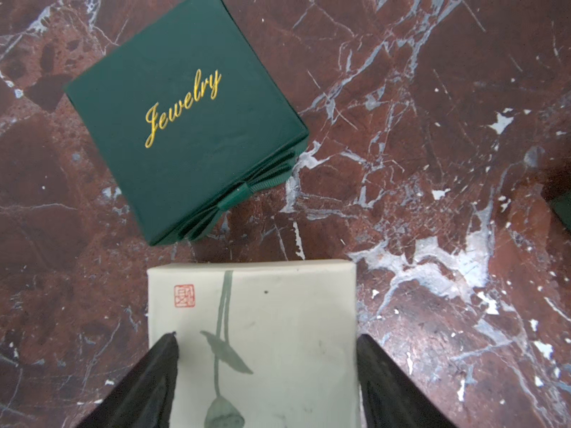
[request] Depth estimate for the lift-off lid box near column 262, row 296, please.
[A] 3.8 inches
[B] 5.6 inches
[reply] [A] 3.8 inches
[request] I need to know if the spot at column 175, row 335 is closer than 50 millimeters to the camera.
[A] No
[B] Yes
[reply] [A] No
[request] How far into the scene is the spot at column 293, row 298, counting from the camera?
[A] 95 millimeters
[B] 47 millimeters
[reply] [A] 95 millimeters
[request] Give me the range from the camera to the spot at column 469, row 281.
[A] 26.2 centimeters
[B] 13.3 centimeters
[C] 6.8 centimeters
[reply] [B] 13.3 centimeters
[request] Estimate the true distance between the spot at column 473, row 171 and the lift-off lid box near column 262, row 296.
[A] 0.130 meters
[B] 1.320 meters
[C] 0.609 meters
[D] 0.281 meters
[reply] [A] 0.130 meters
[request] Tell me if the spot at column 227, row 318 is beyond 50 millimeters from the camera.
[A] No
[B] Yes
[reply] [B] Yes
